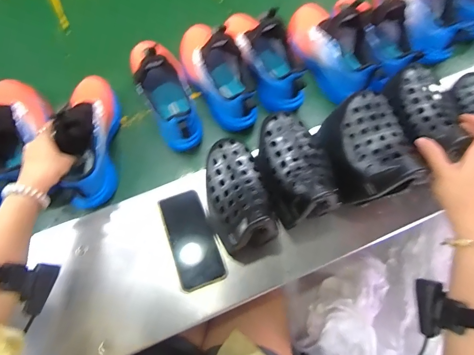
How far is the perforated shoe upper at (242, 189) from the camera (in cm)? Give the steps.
Edge pixels: (220, 139), (259, 245)
Physical size parallel to the image plane ≈ 14.7 cm
Size in pixels = √((259 - 220)² + (245 - 139)²) = 113 px
Focal length ≈ 300 px
Depth = focal length × physical size / size in pixels = 300 × 14.7 / 113 = 39.0 cm
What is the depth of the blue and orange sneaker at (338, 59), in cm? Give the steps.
Edge pixels: (309, 2), (357, 92)
Physical size parallel to the image plane ≈ 20.5 cm
Size in pixels = √((357 - 309)² + (92 - 2)²) = 102 px
Depth = focal length × physical size / size in pixels = 300 × 20.5 / 102 = 60.3 cm
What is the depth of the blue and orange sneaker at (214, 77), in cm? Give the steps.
Edge pixels: (194, 24), (246, 129)
Physical size parallel to the image plane ≈ 21.9 cm
Size in pixels = √((246 - 194)² + (129 - 24)²) = 117 px
Depth = focal length × physical size / size in pixels = 300 × 21.9 / 117 = 56.2 cm
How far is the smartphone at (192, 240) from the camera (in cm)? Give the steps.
Edge pixels: (174, 195), (206, 285)
Physical size parallel to the image plane ≈ 15.8 cm
Size in pixels = √((206 - 174)² + (285 - 195)²) = 96 px
Depth = focal length × physical size / size in pixels = 300 × 15.8 / 96 = 49.4 cm
